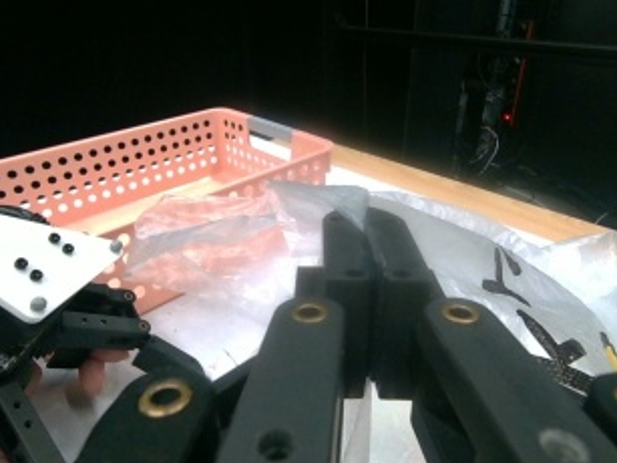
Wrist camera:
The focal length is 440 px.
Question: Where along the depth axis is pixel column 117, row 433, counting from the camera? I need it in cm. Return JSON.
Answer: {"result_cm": 5.1}

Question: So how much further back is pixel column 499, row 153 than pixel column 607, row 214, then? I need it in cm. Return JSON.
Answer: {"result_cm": 39.6}

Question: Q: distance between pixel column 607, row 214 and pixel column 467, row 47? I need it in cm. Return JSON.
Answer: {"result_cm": 97.2}

